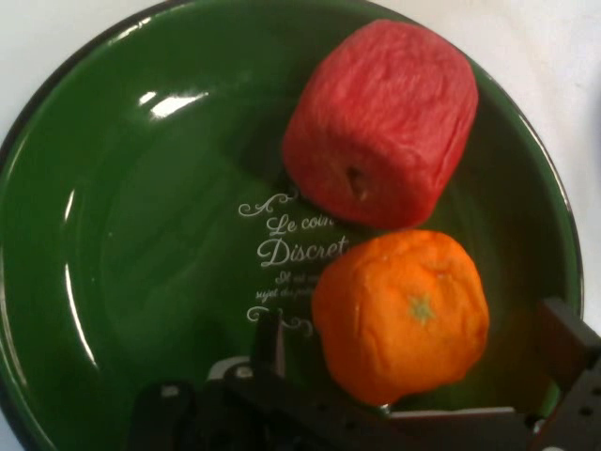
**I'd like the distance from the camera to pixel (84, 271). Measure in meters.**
About 0.221 meters

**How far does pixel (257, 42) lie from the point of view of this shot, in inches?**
About 9.9 inches

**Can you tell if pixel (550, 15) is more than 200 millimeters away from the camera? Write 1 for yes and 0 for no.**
1

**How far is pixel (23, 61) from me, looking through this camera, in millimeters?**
About 246 millimeters

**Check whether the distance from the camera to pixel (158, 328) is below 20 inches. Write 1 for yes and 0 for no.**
1

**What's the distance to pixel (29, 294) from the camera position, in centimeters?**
About 20.4 centimeters

